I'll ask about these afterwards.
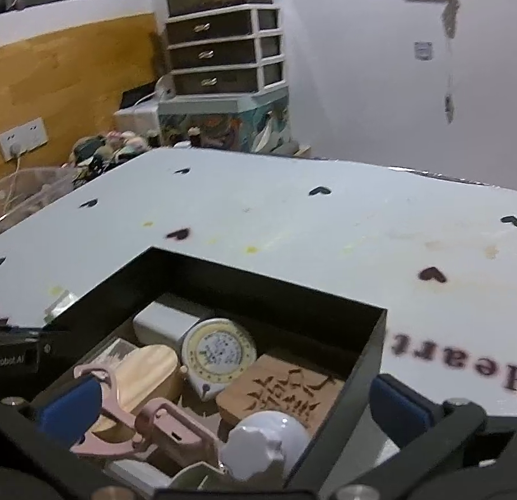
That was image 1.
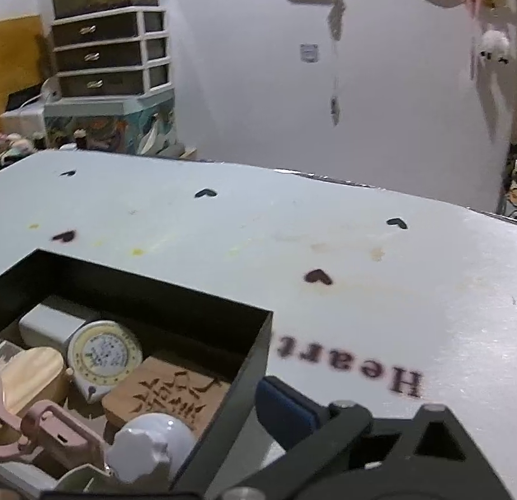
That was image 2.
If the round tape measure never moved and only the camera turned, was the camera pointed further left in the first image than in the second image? Yes.
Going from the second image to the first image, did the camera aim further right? No.
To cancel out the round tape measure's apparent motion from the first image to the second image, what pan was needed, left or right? Left.
